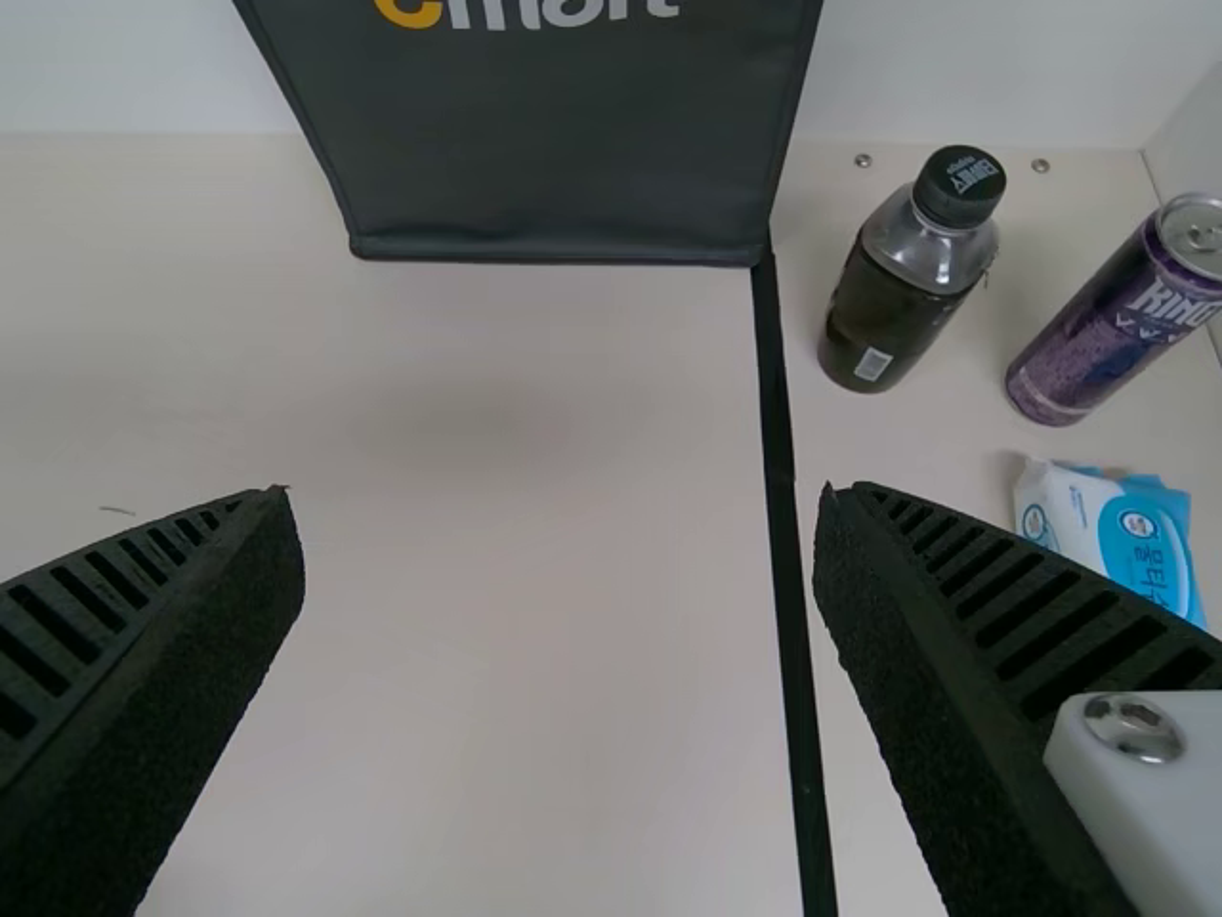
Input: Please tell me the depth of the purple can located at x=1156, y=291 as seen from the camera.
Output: 0.373m
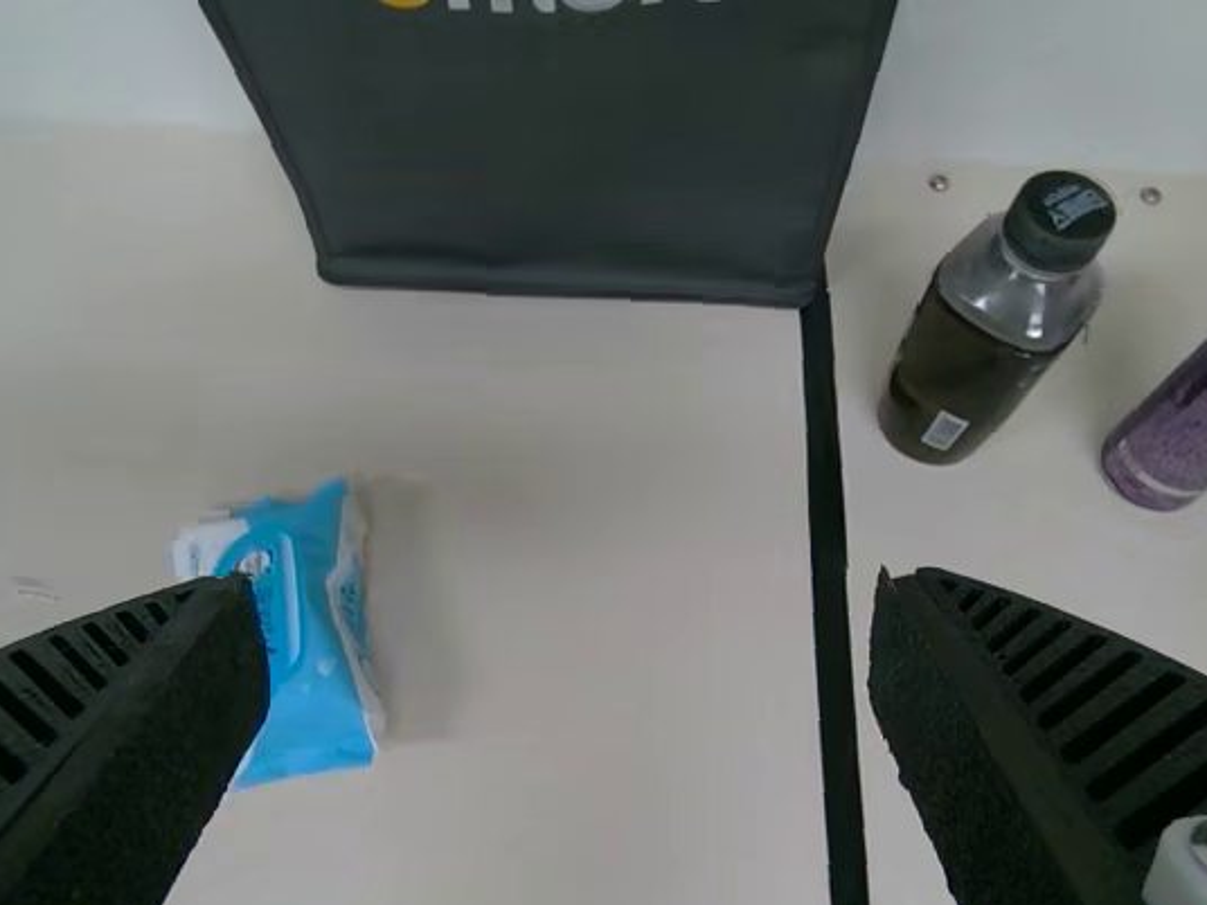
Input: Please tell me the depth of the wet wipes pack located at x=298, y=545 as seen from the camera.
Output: 0.410m
